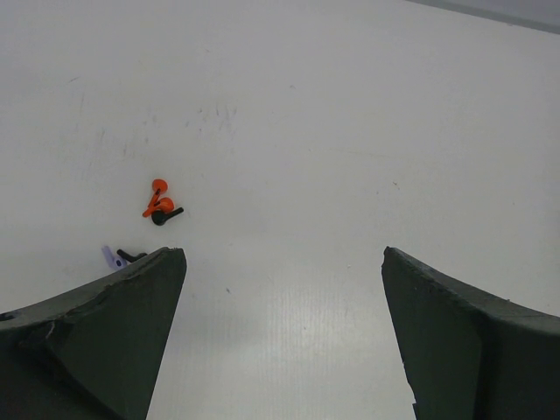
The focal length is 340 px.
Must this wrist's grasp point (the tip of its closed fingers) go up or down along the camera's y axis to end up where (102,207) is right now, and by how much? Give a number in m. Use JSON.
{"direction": "up", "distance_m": 0.024}

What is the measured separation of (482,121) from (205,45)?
0.386 metres

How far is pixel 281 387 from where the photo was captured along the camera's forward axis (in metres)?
0.340

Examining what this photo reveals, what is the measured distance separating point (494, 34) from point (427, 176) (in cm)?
28.2

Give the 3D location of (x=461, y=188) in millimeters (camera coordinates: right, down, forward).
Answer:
(233, -32, 439)

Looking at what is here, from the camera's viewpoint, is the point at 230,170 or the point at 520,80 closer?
the point at 230,170

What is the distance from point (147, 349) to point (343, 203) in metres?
0.316

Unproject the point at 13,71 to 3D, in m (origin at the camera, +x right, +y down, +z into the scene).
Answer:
(-0.288, -0.153, 0.366)

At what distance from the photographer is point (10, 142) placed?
0.347 metres

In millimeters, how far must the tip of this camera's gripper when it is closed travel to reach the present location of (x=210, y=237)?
226

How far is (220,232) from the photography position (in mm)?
366

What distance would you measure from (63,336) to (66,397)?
1.4cm

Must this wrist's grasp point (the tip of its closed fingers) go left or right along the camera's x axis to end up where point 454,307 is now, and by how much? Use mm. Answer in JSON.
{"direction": "right", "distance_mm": 43}

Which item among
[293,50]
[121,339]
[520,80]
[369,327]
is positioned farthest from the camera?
[520,80]

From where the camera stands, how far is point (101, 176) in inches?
14.02

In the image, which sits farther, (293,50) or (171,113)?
(293,50)

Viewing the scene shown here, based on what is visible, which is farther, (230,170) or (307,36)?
(307,36)

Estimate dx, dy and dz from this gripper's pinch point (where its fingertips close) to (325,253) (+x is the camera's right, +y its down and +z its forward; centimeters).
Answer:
(5.0, 2.6, 23.3)

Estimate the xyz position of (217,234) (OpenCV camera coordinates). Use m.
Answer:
(-0.067, 0.022, 0.365)

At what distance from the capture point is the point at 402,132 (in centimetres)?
44.2

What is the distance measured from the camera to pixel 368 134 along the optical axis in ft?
1.417

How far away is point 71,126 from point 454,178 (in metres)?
0.458

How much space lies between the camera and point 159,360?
0.126 meters

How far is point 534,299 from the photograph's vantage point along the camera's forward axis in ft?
1.376

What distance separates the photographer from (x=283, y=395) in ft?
1.109

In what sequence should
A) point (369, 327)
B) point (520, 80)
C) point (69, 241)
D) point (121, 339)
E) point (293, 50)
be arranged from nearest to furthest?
1. point (121, 339)
2. point (69, 241)
3. point (369, 327)
4. point (293, 50)
5. point (520, 80)

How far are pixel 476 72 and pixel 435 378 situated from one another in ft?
1.736
